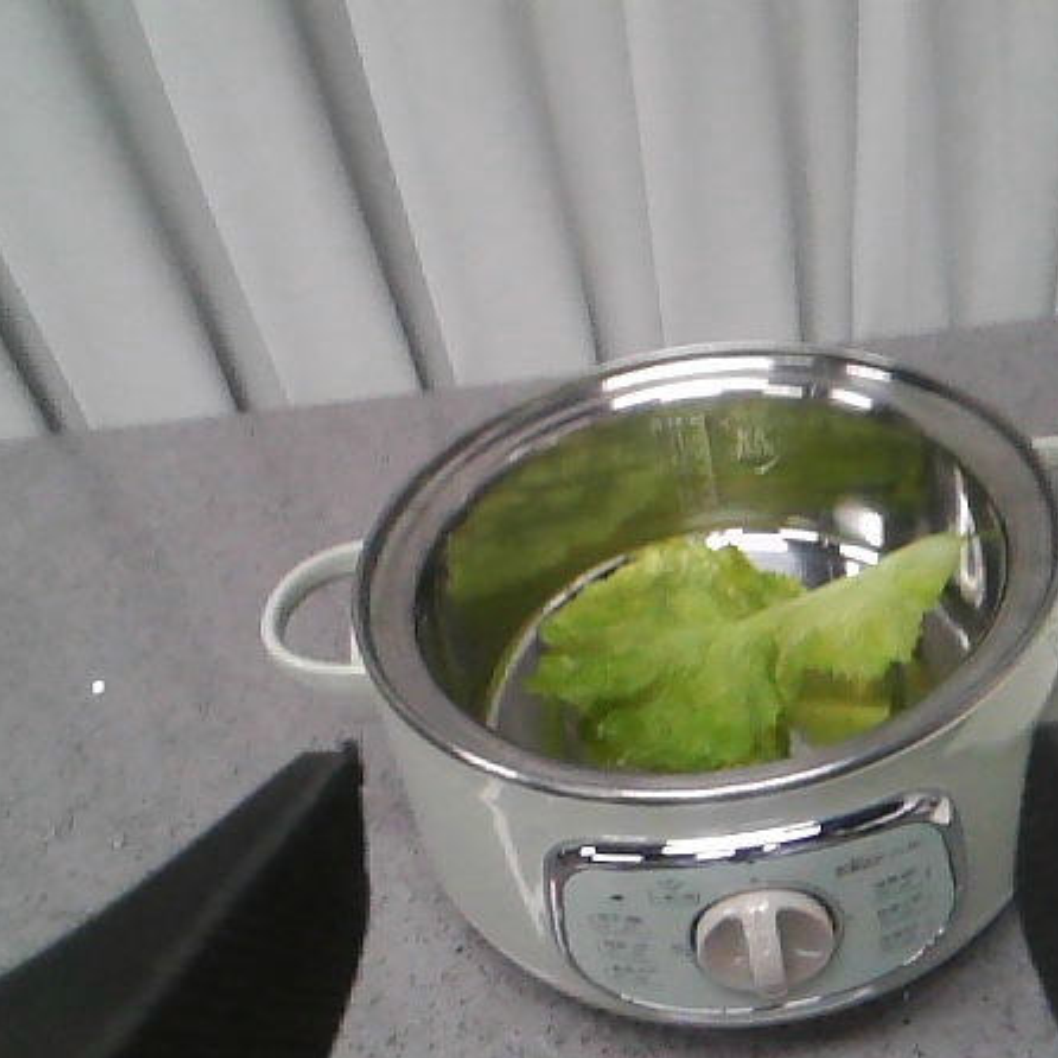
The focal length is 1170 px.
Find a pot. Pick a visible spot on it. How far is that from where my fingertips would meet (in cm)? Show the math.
Where the fingertips would meet: at (686, 812), depth ≈ 12.0 cm
Pot: at (788, 888), depth ≈ 31.5 cm
Ahead = object depth − fingertip depth = 31.5 − 12.0 = 19.5 cm
Right of the fingertips ≈ 2.8 cm
Down from the fingertips ≈ 6.9 cm
Straight-line distance = √(ahead² + right² + down²) = √(19.5² + 2.8² + 6.9²) = 20.9 cm
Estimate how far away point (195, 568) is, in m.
0.652
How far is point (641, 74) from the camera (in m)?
0.641
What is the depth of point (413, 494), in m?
0.430
